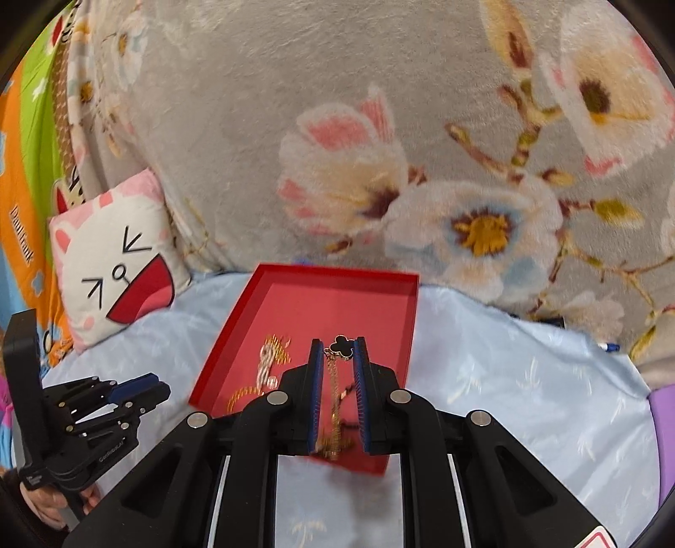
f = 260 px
Would the point at (143, 378) be farther from the viewpoint than the point at (359, 332)? Write 1 for yes and 0 for no.
Answer:
0
Out of the point at (391, 458) and the point at (332, 300), which one is the farther away?
Answer:
the point at (332, 300)
Can you tell how far the point at (533, 237) is from the camera in centimetres?
Answer:
about 22.1 centimetres
Can you tell how far the point at (160, 226) is from the camera in centimetres?
Answer:
about 49.3 centimetres
Say the depth of the point at (340, 352). Use centimetres.
Answer:
about 12.9 centimetres
how far is it the point at (340, 352) to the point at (359, 332)
Use centimetres.
Answer:
about 21.5 centimetres
